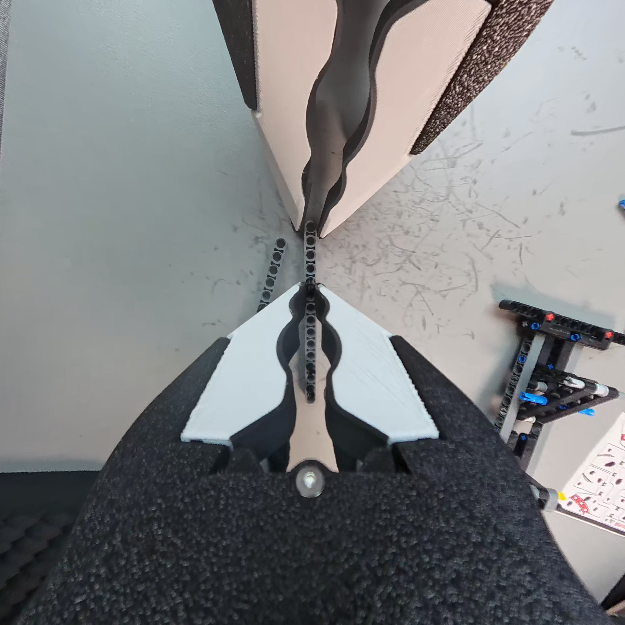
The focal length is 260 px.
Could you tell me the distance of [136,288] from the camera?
159mm

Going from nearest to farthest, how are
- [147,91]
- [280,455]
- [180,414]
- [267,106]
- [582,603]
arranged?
1. [582,603]
2. [180,414]
3. [267,106]
4. [147,91]
5. [280,455]

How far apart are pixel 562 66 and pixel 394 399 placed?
21.4 cm

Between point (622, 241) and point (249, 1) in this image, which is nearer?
point (249, 1)

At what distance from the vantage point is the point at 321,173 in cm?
15.2

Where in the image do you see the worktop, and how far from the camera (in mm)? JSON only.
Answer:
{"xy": [101, 202], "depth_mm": 146}

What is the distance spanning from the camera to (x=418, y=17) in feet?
0.240

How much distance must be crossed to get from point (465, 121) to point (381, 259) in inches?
3.52

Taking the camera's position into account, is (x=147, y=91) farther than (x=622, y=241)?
No

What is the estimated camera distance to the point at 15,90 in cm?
13.0

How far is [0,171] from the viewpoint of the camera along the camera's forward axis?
137 millimetres

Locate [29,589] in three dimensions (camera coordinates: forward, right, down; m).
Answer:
(0.182, -0.197, 0.192)

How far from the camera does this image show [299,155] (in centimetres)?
10.9

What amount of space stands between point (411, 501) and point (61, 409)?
225 mm

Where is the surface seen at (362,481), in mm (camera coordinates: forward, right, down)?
(52, 10, 33)

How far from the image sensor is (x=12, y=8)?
12.2 cm

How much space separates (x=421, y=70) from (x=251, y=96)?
57 millimetres

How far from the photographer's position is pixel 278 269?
157 mm
